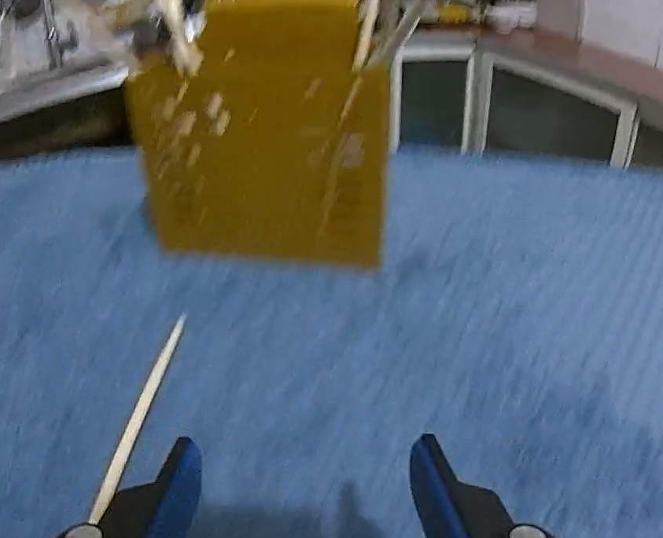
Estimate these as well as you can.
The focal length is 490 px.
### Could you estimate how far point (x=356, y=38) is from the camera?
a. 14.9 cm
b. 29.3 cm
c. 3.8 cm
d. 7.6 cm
b.

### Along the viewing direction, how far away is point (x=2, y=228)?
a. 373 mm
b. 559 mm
a.

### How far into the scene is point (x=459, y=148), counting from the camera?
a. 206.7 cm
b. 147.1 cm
b.

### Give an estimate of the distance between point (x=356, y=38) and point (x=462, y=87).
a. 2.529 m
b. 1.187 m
b.

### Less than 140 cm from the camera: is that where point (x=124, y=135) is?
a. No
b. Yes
b.

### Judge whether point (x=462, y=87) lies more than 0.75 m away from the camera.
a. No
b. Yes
b.

